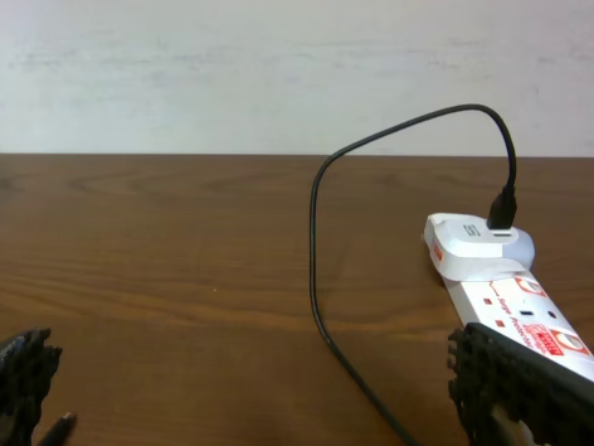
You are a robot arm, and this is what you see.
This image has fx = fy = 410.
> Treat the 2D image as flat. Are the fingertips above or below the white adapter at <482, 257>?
Below
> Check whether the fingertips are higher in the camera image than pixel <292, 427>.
Yes
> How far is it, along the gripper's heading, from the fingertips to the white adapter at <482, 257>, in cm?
19.7 centimeters
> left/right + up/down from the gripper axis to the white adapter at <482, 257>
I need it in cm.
Right by 18.1 centimeters / down by 8.5 centimeters
